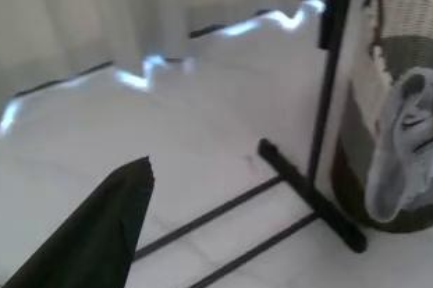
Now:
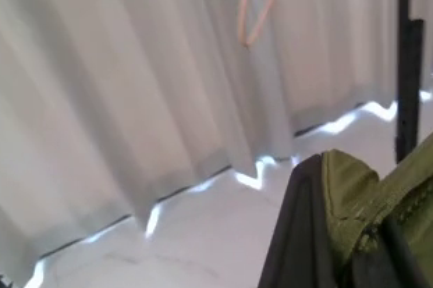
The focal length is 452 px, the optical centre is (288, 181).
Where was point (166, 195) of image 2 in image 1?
[27, 89]
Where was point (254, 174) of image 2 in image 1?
[140, 74]
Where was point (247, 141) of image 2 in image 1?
[135, 32]
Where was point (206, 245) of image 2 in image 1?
[80, 148]
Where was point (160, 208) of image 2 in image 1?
[19, 103]
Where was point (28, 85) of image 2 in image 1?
out of view
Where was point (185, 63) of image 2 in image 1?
out of view
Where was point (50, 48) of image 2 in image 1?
out of view
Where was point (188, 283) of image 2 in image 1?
[57, 188]
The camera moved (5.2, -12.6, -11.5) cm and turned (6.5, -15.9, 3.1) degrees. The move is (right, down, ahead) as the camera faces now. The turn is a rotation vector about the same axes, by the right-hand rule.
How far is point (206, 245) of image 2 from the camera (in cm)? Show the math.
Same point in image 1: (80, 148)
Lens distortion: small
Without the rotation = (80, 148) rotated by (-6.5, 15.9, -3.1) degrees = (218, 207)
Shift in y = 207 - 245 = -38 px
Pixels from centre = 207 - 181 = 26 px
Depth = (focal length · move down - pixels from centre · move ahead) / shift = (452 · (-12.6) - 26 · (-11.5)) / (-38) = (-5695.2 - (-299)) / (-38) = -5396.2 / (-38) = 142.0 cm
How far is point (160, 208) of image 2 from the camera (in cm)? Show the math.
Same point in image 1: (19, 103)
Lens distortion: small
Without the rotation = (19, 103) rotated by (-6.5, 15.9, -3.1) degrees = (168, 171)
Shift in y = 171 - 208 = -37 px
Pixels from centre = 171 - 181 = -10 px
Depth = (focal length · move down - pixels from centre · move ahead) / shift = (452 · (-12.6) - (-10) · (-11.5)) / (-37) = (-5695.2 - 115) / (-37) = -5810.2 / (-37) = 157.0 cm
